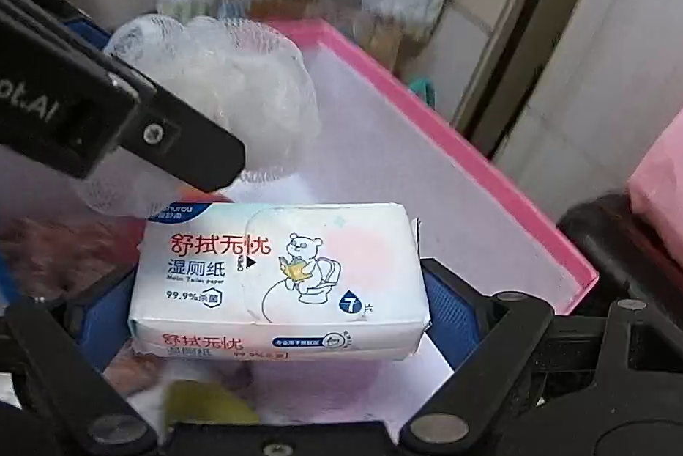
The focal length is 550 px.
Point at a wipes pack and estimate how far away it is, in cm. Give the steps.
Position in the image: (233, 281)
Edge pixels: (136, 281), (422, 282)
Size in pixels = sqrt((422 - 136)^2 + (282 - 281)^2) = 286 px
True size: about 7.0 cm
Depth = focal length * true size / size in pixels = 550 * 7.0 / 286 = 13.5 cm
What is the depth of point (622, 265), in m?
0.60
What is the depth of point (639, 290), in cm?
56.8
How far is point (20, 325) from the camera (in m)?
0.08
